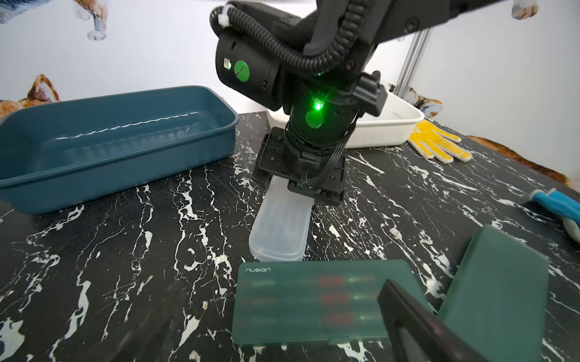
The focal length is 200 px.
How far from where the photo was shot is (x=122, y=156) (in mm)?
277

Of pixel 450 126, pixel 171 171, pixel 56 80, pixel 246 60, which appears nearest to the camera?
pixel 246 60

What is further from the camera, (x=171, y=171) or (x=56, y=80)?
(x=56, y=80)

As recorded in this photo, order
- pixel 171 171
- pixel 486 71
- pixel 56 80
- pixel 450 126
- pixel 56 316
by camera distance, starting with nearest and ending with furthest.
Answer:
pixel 56 316, pixel 171 171, pixel 56 80, pixel 486 71, pixel 450 126

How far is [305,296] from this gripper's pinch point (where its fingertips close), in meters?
0.14

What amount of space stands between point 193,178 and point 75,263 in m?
0.17

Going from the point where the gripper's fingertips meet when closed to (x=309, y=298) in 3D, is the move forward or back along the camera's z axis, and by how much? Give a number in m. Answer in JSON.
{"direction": "forward", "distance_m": 0.114}

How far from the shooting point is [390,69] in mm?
715

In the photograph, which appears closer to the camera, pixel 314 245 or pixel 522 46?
pixel 314 245

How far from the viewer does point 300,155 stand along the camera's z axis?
0.595ft

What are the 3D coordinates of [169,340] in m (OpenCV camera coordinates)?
(-0.046, 0.062, 0.081)

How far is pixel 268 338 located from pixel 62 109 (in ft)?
1.72

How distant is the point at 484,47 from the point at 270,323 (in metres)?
0.81

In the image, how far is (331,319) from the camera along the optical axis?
197 mm

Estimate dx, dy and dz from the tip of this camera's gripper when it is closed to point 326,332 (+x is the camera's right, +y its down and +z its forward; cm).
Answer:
(4.0, 8.7, 9.4)

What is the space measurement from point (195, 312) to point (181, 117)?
16.48 inches

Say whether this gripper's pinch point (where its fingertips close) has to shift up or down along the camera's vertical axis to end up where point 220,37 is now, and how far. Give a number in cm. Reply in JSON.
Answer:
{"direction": "up", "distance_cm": 14.7}

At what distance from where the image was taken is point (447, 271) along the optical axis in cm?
26.1

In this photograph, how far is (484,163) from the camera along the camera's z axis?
459 millimetres

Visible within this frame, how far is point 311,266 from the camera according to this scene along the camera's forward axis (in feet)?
0.76

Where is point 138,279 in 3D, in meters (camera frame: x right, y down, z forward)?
(-0.165, 0.110, 0.230)

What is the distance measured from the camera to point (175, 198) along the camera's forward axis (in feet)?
1.06

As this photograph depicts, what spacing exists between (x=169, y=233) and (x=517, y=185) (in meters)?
0.64

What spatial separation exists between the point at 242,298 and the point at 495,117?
766mm

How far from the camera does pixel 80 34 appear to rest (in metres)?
0.40

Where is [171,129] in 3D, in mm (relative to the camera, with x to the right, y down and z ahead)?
(-262, -101, 472)

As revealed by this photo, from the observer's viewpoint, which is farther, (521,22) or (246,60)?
(521,22)
